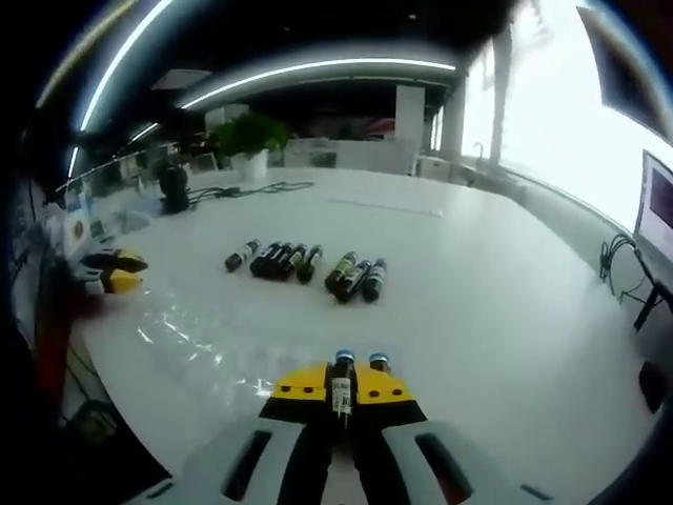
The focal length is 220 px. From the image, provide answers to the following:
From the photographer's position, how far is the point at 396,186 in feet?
2.560

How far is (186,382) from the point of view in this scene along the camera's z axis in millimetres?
126

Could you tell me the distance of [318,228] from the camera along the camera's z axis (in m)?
0.401

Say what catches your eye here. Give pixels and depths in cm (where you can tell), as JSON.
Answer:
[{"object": "white table", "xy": [505, 305], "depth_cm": 22.5}, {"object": "small bottle", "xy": [342, 384]}]

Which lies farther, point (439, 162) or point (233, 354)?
point (439, 162)

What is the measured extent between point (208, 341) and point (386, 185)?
0.762 meters

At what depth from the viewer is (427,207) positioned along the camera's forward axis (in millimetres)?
561

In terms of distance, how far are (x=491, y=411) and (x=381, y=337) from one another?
0.122 m

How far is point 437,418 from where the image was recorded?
0.391 ft

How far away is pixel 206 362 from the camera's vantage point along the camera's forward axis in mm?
149

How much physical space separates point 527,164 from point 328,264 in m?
2.168

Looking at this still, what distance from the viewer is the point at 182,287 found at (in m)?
0.232

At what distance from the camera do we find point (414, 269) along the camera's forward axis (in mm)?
292

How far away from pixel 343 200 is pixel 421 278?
0.364 m

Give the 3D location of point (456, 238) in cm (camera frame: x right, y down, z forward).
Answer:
(21.3, -4.0, 39.4)

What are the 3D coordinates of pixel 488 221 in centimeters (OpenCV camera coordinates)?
(38.3, -10.1, 51.0)

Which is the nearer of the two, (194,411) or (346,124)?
(194,411)

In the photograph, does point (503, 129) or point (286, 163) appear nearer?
point (503, 129)
